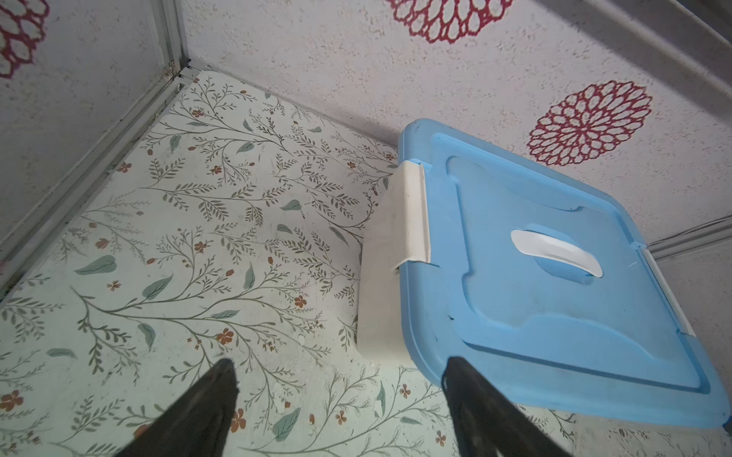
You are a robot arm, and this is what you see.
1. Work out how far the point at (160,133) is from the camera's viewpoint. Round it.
15 inches
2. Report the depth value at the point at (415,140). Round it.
10 inches
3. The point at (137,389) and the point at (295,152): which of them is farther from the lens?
the point at (295,152)
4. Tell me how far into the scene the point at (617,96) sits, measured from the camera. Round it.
17 inches
